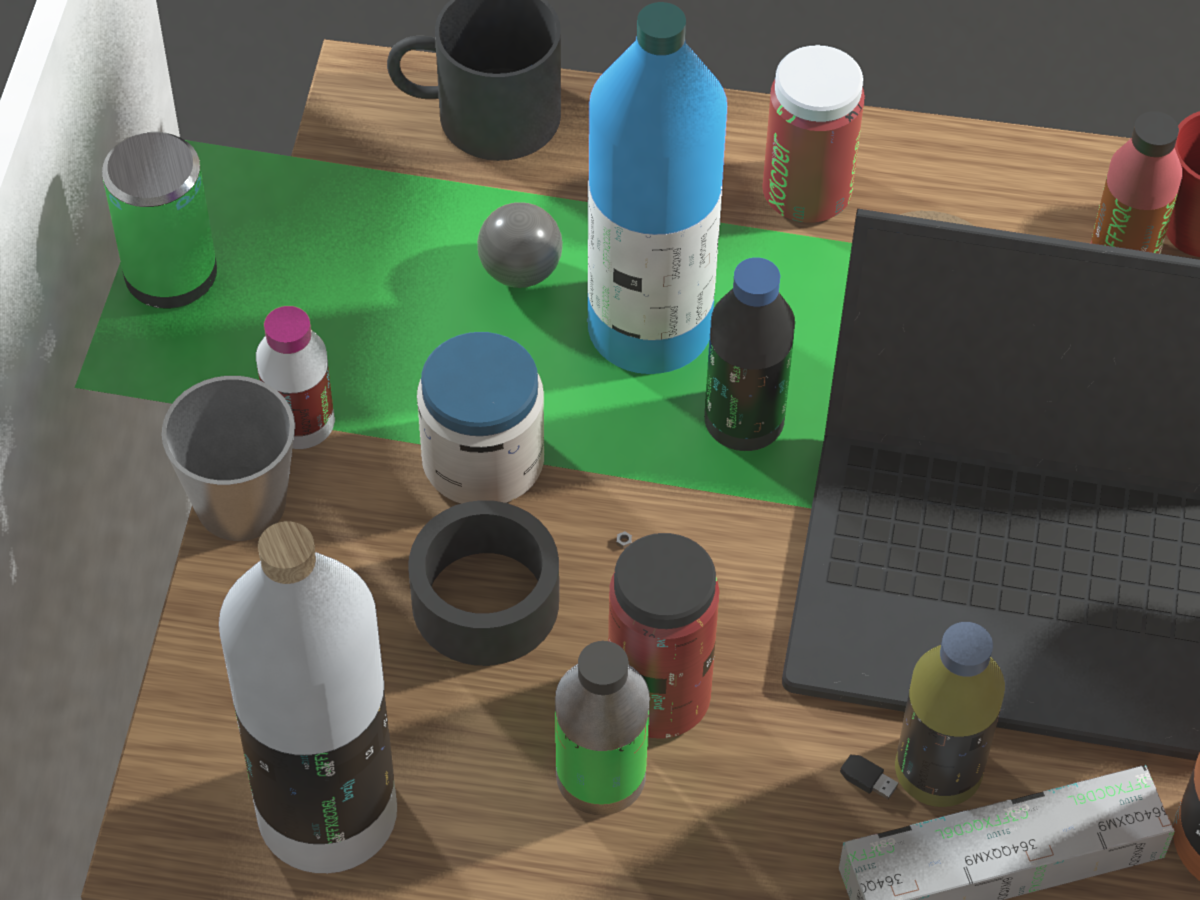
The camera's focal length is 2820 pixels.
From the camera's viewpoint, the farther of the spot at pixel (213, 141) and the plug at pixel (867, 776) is the spot at pixel (213, 141).
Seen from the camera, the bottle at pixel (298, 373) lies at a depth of 1.86 m.
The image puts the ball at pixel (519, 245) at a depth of 1.96 m.
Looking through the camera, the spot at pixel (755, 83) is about 3.08 m away.
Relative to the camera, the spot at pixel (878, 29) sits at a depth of 3.12 m.
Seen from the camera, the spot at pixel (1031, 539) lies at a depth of 1.88 m.
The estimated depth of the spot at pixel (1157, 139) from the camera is 1.91 m.
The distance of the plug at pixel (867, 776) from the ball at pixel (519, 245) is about 0.45 m.
